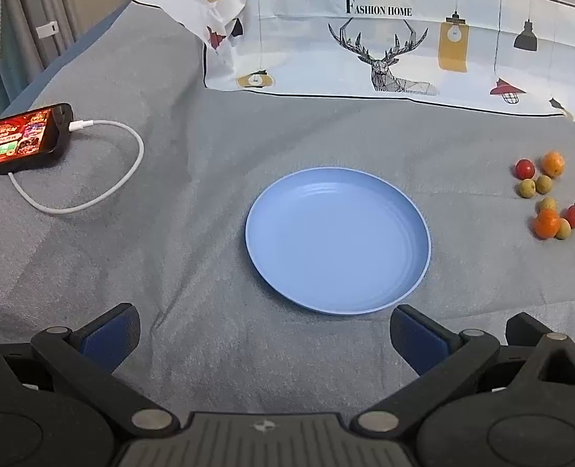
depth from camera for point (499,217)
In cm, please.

The camera is 44.6 centimetres from point (499,217).

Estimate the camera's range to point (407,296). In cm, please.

It's roughly 38.0 centimetres from the lens.

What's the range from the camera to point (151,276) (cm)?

It's 36.5 centimetres away.

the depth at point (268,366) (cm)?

33.2 centimetres, roughly.

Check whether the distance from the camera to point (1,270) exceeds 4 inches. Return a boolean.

True

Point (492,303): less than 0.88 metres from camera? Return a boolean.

True

